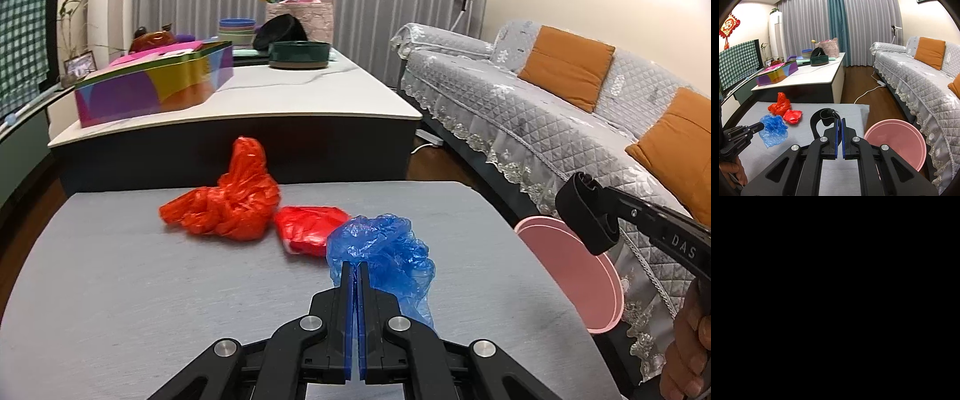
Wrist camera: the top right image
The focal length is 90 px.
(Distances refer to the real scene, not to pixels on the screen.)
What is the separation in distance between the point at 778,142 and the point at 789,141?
2.91 inches

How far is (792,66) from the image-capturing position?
51.8 cm

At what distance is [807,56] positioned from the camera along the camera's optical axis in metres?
0.801

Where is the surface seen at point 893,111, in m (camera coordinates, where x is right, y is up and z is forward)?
(0.492, -0.112, 0.744)

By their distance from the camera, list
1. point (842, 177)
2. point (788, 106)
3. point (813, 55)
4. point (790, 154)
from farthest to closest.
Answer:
point (813, 55)
point (788, 106)
point (842, 177)
point (790, 154)

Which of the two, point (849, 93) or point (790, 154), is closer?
point (790, 154)

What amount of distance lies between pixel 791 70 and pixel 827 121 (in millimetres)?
529

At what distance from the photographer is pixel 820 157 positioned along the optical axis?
6.1cm

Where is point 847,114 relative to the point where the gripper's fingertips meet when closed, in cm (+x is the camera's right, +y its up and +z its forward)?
(2.8, -2.1, 20.2)

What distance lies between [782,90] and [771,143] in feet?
0.965

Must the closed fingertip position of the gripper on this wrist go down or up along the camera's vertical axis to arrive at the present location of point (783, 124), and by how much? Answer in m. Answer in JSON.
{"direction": "down", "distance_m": 0.027}

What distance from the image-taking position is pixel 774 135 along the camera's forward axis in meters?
0.175

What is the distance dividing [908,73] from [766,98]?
3.240 ft

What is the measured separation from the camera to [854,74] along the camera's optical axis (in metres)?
1.600

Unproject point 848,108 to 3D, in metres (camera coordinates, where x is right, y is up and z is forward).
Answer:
(0.037, -0.036, 0.361)

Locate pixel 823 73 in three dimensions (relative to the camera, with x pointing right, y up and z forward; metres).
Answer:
(-0.079, 0.129, 0.447)

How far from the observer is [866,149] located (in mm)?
64

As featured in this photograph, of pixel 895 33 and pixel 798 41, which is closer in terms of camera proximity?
pixel 895 33

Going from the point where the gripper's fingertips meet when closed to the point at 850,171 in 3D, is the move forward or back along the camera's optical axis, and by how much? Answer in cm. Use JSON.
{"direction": "forward", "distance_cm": 3.5}

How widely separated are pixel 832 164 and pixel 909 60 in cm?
121.4

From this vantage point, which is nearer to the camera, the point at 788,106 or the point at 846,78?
the point at 788,106

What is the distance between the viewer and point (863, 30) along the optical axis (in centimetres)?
158.1

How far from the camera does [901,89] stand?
643mm

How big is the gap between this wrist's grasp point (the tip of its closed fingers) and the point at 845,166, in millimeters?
133

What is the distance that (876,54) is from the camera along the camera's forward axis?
52.08 inches

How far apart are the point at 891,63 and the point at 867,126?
2.266ft

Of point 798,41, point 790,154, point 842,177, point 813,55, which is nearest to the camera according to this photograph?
point 790,154
